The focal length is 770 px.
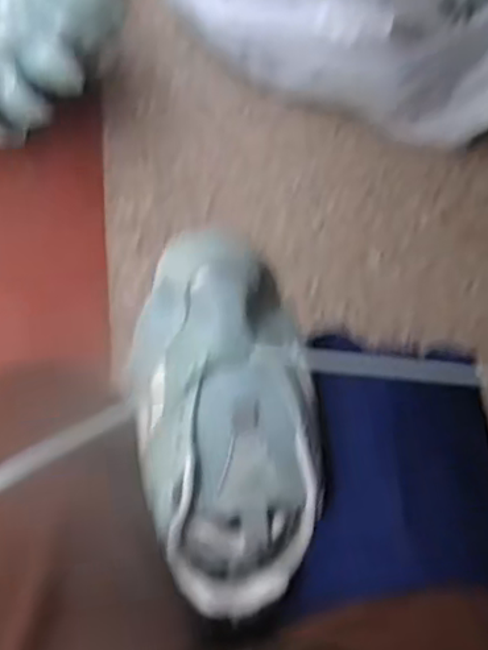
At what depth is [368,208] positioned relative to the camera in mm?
1104

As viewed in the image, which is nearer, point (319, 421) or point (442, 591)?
point (442, 591)

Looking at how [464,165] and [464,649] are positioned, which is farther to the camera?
[464,165]

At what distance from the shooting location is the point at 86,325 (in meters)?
0.99

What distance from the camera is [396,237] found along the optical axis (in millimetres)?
1091

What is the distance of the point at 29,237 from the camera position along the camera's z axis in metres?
1.02

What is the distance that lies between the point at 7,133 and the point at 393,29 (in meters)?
0.55

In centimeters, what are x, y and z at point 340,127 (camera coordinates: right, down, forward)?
(14.5, -29.8, 117.0)

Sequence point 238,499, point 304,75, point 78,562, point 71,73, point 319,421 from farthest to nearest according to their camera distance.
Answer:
1. point 304,75
2. point 71,73
3. point 319,421
4. point 238,499
5. point 78,562

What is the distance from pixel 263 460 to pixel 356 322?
0.59 meters

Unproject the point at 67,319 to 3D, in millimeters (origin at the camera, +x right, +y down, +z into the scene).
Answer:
(-228, -7, 986)

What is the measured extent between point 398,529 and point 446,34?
0.88m

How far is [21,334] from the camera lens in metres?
0.96

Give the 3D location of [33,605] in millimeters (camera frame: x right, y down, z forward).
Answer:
(-116, 154, 419)

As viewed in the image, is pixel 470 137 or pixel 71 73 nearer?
pixel 71 73

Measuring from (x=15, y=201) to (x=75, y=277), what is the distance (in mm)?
142

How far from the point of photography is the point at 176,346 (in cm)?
51.8

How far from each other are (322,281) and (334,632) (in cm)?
66.6

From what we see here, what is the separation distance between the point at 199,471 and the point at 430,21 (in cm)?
88.2

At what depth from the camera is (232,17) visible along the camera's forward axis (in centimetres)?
113.3

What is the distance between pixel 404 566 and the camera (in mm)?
458

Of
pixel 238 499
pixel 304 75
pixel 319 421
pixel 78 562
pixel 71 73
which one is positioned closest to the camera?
pixel 78 562

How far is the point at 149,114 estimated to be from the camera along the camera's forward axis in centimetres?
115.0
